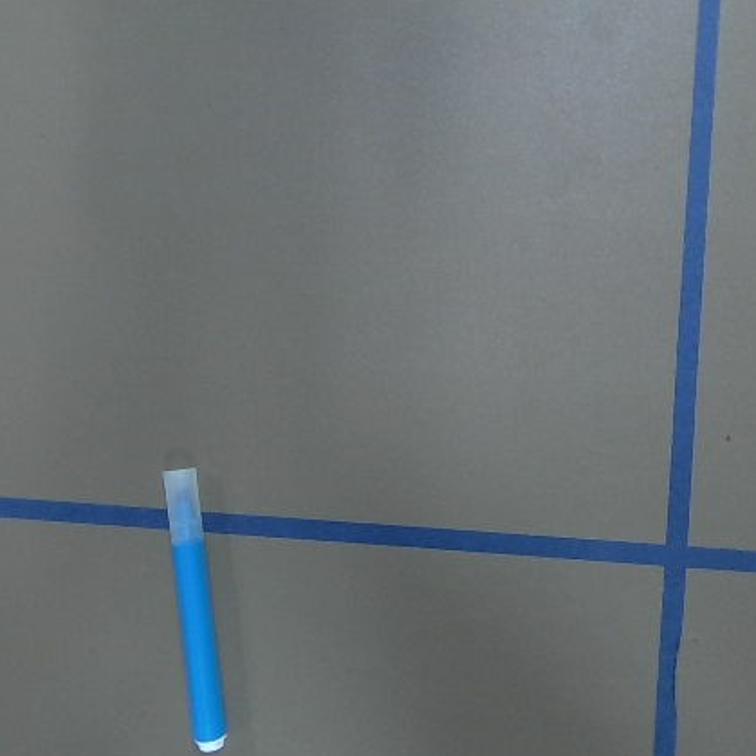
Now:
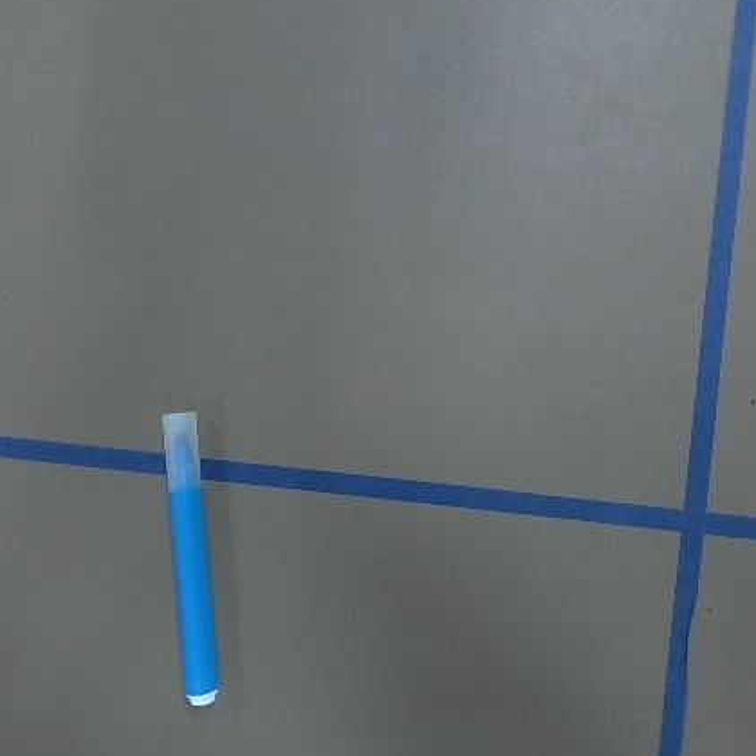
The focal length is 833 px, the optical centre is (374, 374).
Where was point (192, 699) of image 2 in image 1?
[201, 745]
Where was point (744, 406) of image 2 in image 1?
[720, 442]
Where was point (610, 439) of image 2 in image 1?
[592, 478]
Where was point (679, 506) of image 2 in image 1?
[661, 541]
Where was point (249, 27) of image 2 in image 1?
[232, 98]
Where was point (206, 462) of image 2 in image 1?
[207, 516]
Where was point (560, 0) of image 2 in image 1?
[526, 60]
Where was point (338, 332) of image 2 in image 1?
[327, 386]
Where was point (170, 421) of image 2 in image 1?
[171, 477]
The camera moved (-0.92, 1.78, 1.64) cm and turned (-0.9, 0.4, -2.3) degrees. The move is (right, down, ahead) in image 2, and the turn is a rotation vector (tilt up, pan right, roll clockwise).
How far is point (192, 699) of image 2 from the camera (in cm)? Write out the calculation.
In image 1: (201, 745)
Lens distortion: small
Without the rotation = (201, 745) rotated by (0.9, -0.4, 2.3) degrees = (182, 723)
Shift in y = 723 − 699 = 24 px
Pixels from centre = 723 − 374 = 349 px
Depth = (focal length × move down − pixels from centre × move ahead) ÷ shift = (833 × 1.78 − 349 × 1.64) ÷ 24 = (1482.74 − 572.36) ÷ 24 = 910.38 ÷ 24 = 37.9 cm
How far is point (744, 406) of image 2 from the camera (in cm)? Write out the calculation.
In image 1: (720, 442)
Lens distortion: small
Without the rotation = (720, 442) rotated by (0.9, -0.4, 2.3) degrees = (710, 442)
Shift in y = 442 − 406 = 36 px
Pixels from centre = 442 − 374 = 68 px
Depth = (focal length × move down − pixels from centre × move ahead) ÷ shift = (833 × 1.78 − 68 × 1.64) ÷ 36 = (1482.74 − 111.52) ÷ 36 = 1371.22 ÷ 36 = 38.1 cm
